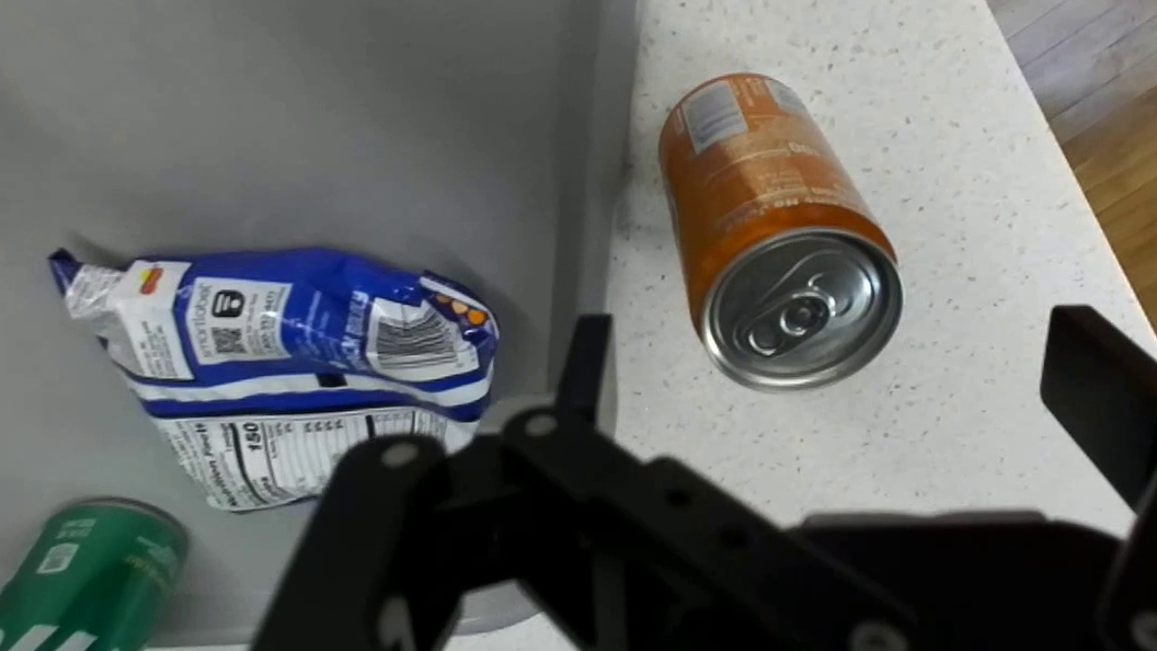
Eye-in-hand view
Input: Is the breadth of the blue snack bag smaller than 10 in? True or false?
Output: true
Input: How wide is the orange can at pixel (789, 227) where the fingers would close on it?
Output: approximately 2.0 in
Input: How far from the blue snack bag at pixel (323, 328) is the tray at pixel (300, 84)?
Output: approximately 3.1 in
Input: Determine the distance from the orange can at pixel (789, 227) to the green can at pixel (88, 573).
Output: approximately 12.4 in
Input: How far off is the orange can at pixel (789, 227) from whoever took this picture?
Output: approximately 7.7 in
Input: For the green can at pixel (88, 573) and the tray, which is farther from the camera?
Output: the green can
